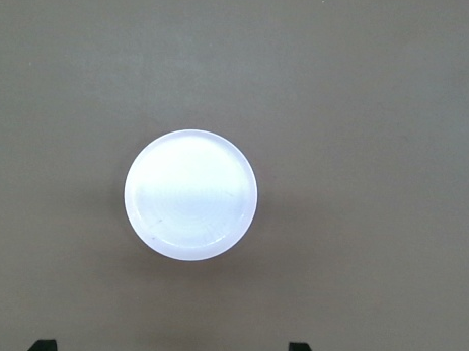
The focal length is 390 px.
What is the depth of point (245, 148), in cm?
55.4
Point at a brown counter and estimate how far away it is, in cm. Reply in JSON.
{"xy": [402, 86], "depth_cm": 54.6}
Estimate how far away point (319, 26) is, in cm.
52.9
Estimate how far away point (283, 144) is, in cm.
55.5
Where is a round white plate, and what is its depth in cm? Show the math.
Position in the image: (189, 194)
Endpoints: (124, 195), (257, 195)
Size in pixels = 257 − 124 = 133 px
Actual size ≈ 18.6 cm
Distance from the camera = focal length × actual size ÷ size in pixels = 390 × 18.6 ÷ 133 = 54.5 cm
